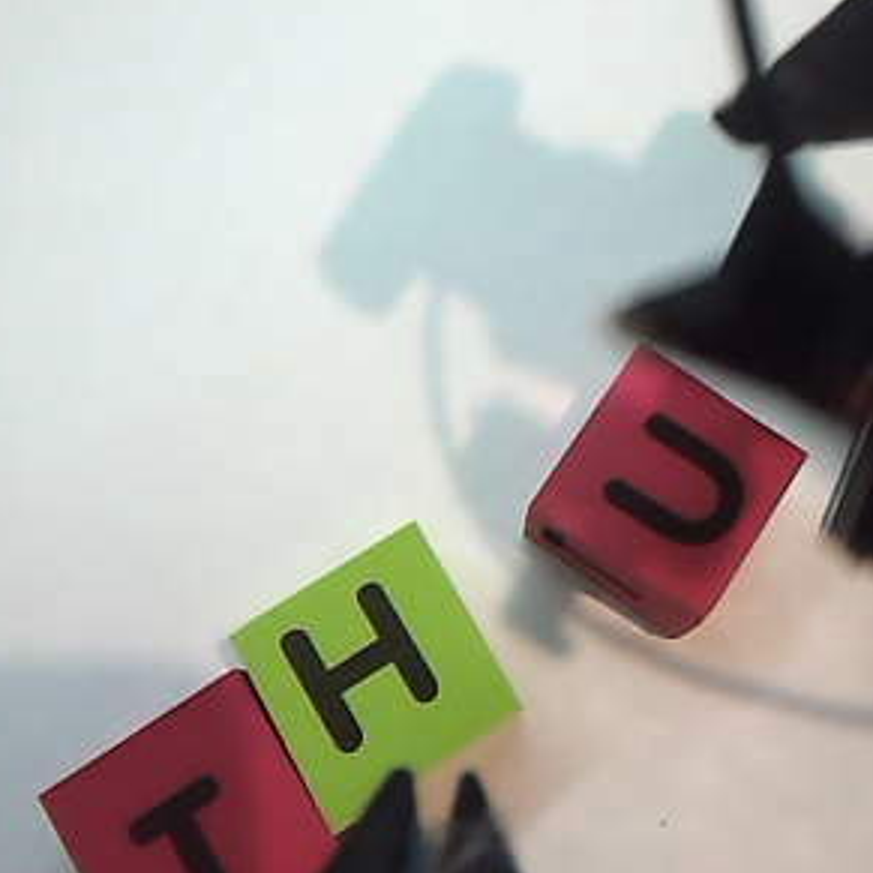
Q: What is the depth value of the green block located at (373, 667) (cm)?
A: 31.9
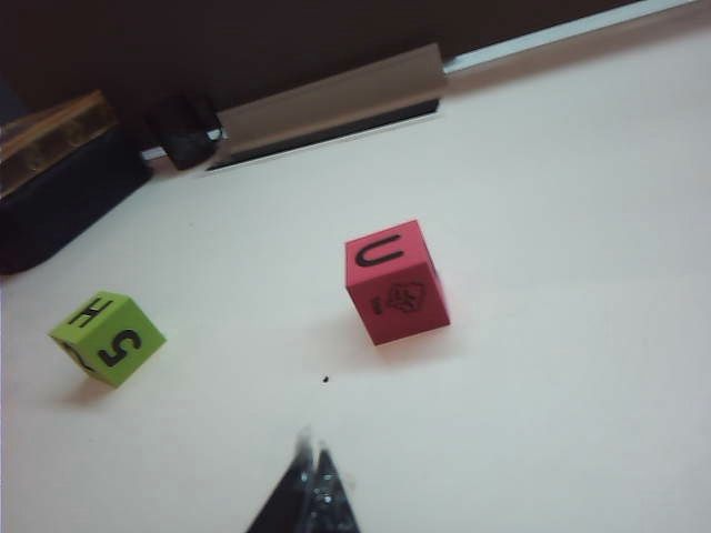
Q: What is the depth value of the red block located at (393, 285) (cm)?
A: 29.5
